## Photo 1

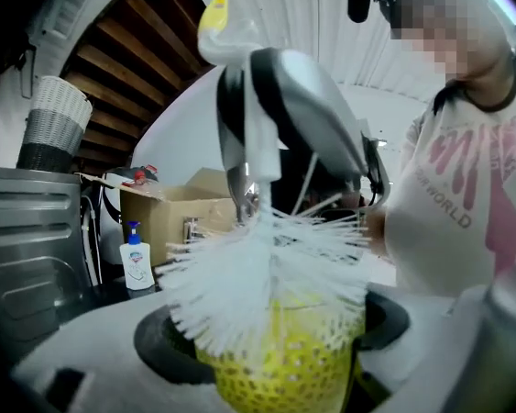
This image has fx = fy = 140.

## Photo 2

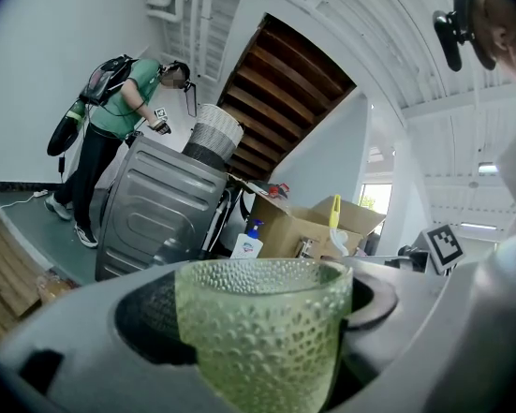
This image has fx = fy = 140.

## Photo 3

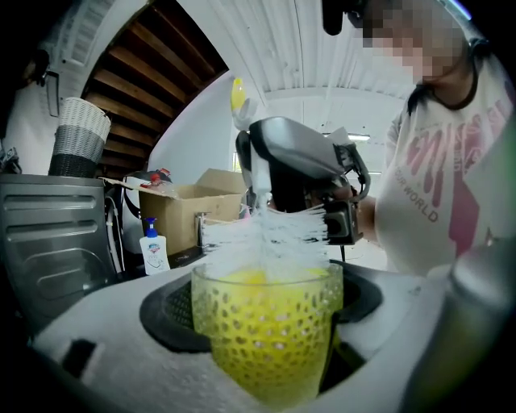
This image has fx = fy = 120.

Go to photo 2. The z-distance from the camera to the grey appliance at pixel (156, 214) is 0.58 meters.
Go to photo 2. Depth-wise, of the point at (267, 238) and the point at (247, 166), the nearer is the point at (267, 238).
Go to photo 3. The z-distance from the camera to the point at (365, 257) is 2.16 meters.
